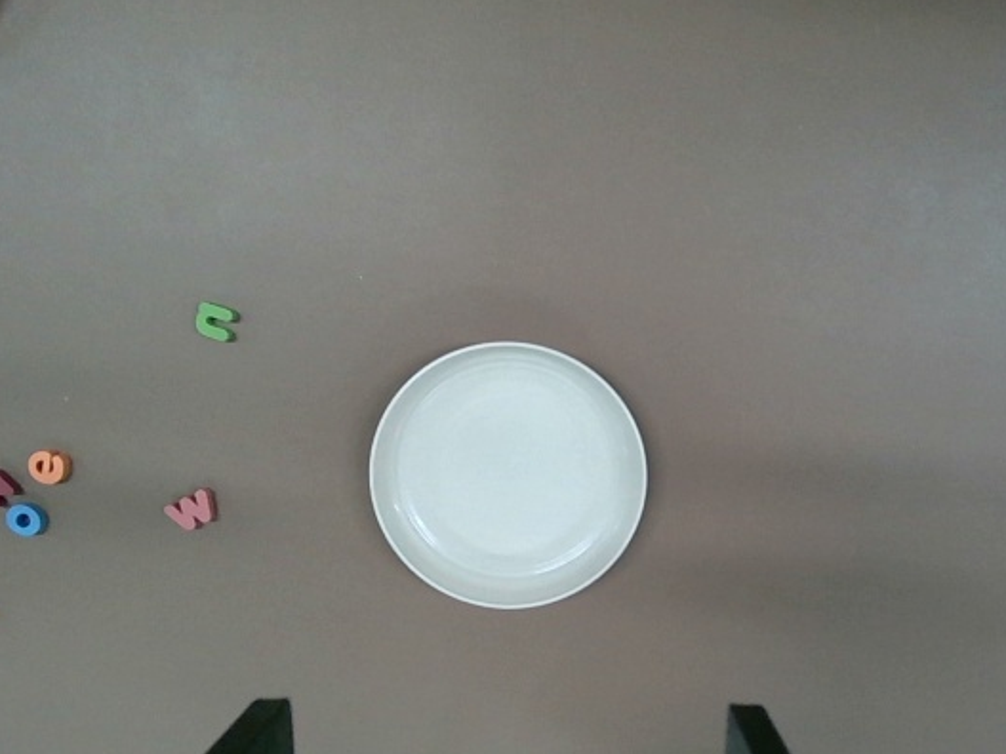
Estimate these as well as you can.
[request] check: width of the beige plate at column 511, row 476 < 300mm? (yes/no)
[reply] Yes.
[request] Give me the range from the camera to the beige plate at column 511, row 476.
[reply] About 546mm.
